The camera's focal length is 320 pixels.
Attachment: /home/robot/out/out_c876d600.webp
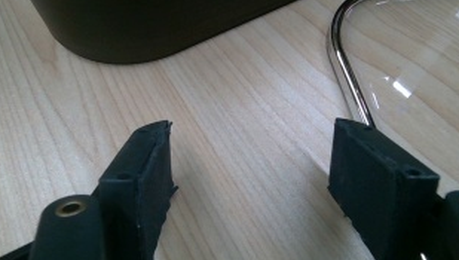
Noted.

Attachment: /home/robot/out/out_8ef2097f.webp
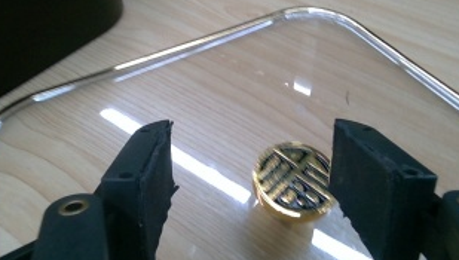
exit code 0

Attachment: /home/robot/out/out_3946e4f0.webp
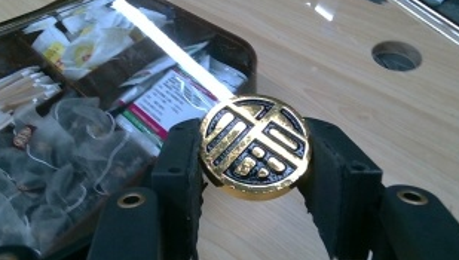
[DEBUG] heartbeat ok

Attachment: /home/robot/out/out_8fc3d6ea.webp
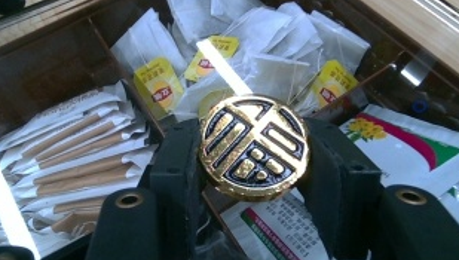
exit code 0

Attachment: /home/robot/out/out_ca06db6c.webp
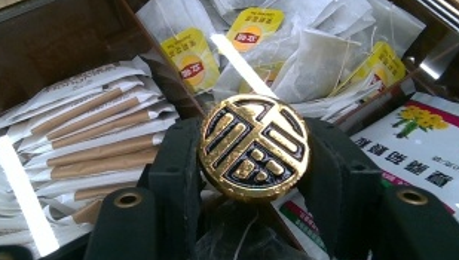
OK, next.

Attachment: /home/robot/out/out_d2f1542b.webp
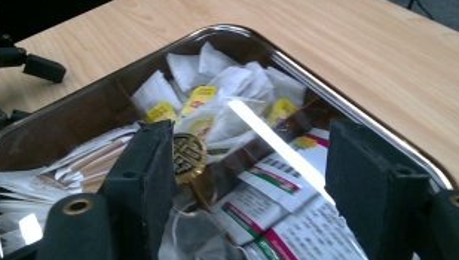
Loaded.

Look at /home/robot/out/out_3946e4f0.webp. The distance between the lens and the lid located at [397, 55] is 347 mm.
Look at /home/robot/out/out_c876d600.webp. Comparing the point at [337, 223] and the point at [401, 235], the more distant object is the point at [337, 223].
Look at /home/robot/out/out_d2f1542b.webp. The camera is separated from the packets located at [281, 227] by 195 mm.
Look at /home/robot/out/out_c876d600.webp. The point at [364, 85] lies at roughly 128 mm from the camera.
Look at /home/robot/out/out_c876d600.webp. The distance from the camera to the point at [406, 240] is 66 mm.
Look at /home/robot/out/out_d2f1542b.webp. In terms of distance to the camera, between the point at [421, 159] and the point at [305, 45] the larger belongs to the point at [305, 45].
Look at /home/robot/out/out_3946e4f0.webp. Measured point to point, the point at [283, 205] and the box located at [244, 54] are 128 mm apart.
